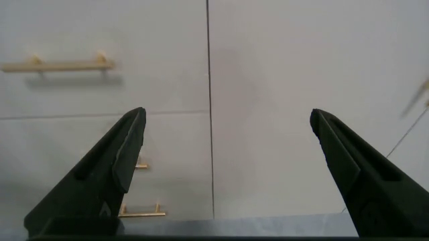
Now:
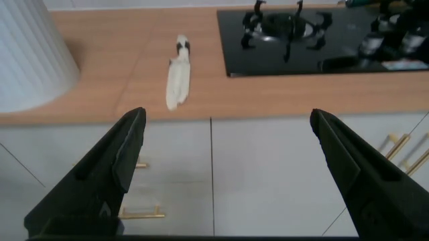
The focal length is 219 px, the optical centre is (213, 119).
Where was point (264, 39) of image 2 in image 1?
out of view
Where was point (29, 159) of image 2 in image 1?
out of view
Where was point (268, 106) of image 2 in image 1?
out of view
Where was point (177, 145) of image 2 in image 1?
[148, 45]
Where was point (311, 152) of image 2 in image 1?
[345, 73]
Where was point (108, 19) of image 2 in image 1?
out of view
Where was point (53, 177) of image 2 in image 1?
out of view
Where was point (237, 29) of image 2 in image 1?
out of view
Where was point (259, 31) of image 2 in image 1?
out of view
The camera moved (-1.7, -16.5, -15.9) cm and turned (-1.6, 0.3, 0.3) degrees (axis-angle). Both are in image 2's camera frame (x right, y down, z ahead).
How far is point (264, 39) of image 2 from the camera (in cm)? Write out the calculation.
Same point in image 1: out of view, so can't triangulate
Depth: about 53.3 cm
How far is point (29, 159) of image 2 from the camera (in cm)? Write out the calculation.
Same point in image 1: out of view, so can't triangulate
Depth: about 45.2 cm
